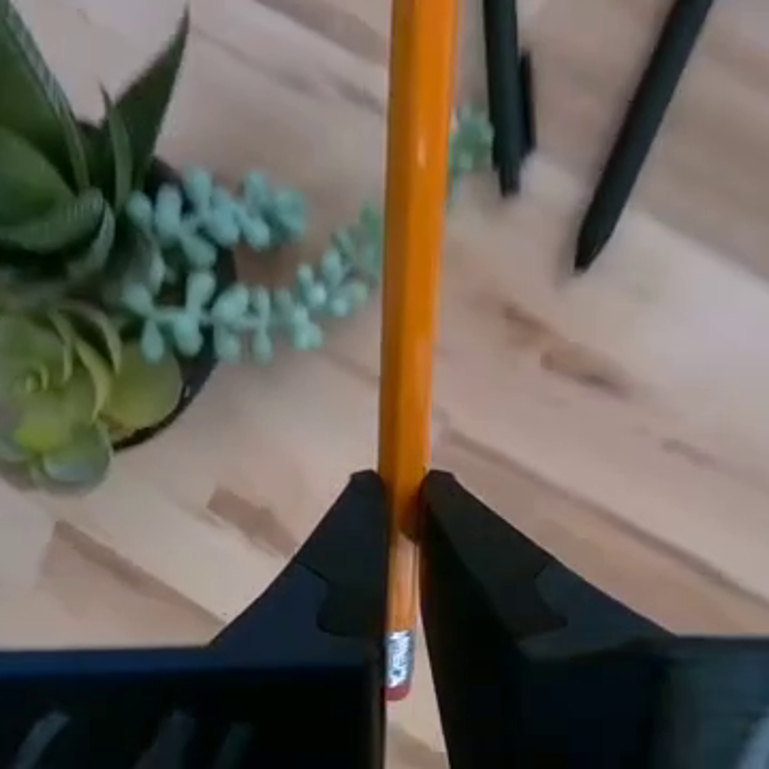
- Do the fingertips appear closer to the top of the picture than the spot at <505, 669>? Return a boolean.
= True
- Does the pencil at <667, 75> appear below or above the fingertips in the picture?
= Above
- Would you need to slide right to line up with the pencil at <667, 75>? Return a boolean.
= True
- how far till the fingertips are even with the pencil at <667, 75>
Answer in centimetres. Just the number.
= 12.0
